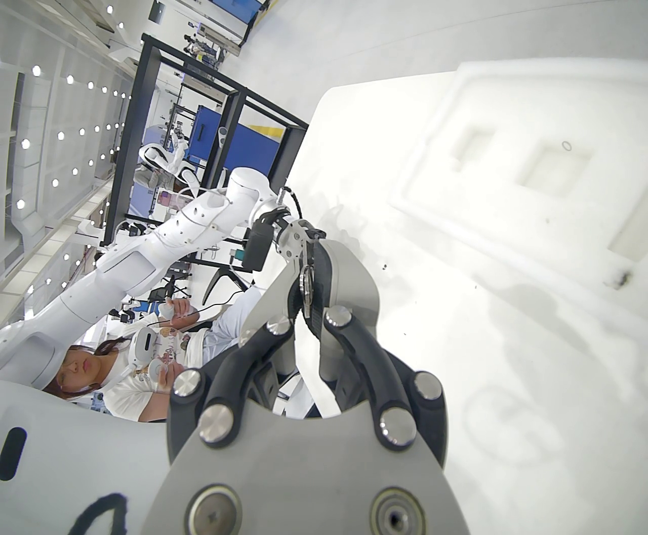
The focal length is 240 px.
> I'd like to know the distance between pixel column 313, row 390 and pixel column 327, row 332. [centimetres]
About 45.3 cm
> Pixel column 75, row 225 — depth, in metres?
About 4.283 m
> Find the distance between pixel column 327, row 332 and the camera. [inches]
About 3.3 in
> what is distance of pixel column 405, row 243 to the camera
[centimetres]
About 37.0 cm
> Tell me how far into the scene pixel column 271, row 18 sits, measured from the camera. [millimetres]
About 3630 mm
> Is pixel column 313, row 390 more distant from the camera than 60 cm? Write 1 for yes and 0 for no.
0
